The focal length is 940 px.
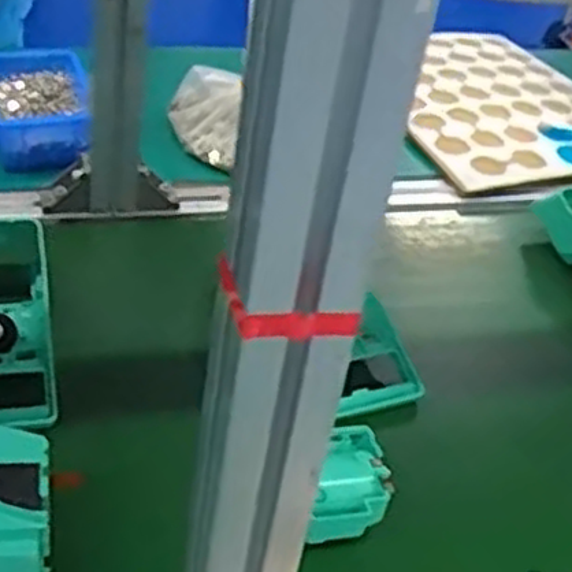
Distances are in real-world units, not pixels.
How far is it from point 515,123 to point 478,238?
0.192 m

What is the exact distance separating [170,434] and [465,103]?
0.592m

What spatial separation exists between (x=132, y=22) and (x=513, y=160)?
414 mm

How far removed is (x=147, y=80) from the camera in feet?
2.496

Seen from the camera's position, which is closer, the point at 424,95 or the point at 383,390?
the point at 383,390

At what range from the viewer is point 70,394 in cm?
62.5

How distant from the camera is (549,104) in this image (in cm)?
103.7

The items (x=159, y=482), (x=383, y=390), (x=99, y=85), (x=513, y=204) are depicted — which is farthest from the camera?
(x=513, y=204)

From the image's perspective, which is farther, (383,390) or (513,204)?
(513,204)

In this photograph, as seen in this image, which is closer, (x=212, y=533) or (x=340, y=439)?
(x=212, y=533)

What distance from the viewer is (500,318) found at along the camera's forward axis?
0.781 m

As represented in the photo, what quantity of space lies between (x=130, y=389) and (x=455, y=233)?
14.27 inches

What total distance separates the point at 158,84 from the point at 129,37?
3.46 inches

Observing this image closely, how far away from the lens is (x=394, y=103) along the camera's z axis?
276 millimetres

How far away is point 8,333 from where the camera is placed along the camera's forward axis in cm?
65.6

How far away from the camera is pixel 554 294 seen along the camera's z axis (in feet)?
2.668

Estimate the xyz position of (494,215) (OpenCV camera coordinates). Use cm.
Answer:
(18.9, -6.4, 87.9)

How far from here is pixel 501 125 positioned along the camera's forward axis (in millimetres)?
986

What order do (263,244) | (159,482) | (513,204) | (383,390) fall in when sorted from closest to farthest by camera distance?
(263,244) < (159,482) < (383,390) < (513,204)

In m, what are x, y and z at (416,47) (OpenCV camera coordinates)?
(0.036, -0.066, 0.265)

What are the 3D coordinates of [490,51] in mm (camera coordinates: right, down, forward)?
(240, -278, 1137)

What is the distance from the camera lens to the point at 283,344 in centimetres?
32.3

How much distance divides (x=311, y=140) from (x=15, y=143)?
0.629 meters
